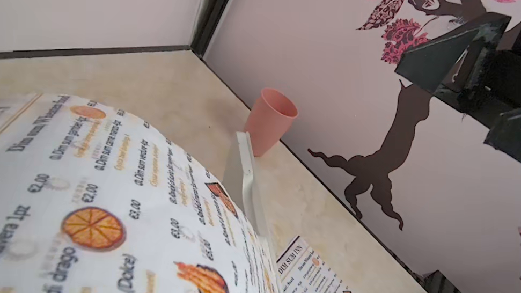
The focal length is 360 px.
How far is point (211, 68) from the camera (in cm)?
92.9
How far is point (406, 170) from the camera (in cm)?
72.2
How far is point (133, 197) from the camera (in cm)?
10.0
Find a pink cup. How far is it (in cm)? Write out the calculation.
Location: (271, 119)
Opposite edges: (250, 112), (283, 134)
Apparent span = √((283 − 250)² + (134 − 112)²) = 40 px
Real span ≈ 6.9 cm
Distance from the camera = focal length × real span / apparent span = 360 × 6.9 / 40 = 62.1 cm
